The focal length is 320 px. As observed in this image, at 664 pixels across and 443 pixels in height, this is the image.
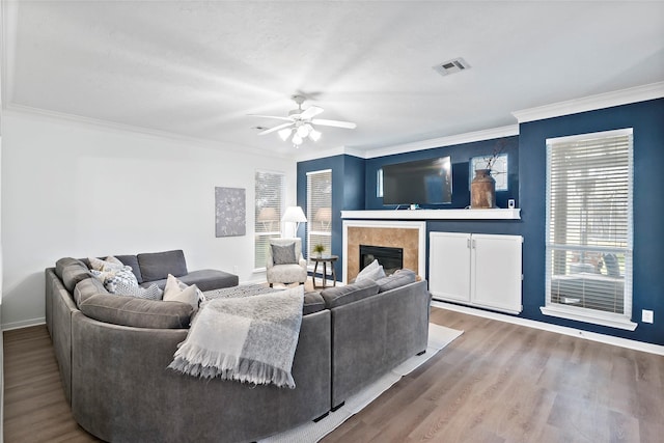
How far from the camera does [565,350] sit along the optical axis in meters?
3.30

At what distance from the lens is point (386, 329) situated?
263 cm

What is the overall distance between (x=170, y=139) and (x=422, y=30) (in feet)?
13.7

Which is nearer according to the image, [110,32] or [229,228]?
[110,32]

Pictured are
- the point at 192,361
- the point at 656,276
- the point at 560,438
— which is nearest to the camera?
the point at 192,361

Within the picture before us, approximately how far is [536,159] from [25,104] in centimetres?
598

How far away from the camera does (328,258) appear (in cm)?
561

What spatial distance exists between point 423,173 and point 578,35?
112 inches

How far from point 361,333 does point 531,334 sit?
8.31 feet

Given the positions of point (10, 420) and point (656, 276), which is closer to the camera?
point (10, 420)

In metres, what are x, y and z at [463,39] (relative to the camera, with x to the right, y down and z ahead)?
(0.95, -1.31, 2.32)

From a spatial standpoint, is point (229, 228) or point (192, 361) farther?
point (229, 228)

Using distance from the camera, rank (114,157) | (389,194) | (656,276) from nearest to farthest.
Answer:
1. (656,276)
2. (114,157)
3. (389,194)

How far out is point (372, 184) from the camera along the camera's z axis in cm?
632

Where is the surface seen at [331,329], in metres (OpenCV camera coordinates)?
(0.00, 0.73, 2.17)

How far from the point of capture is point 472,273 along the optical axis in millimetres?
4477

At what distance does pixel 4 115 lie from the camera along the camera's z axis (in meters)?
3.65

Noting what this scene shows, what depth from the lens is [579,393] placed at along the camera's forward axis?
97.7 inches

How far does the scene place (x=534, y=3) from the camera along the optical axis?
192 centimetres

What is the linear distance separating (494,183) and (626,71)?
1835 mm

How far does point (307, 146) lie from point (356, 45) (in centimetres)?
360

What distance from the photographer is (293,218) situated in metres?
5.89

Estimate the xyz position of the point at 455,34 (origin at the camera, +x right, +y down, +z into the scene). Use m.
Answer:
(0.87, -1.31, 2.26)
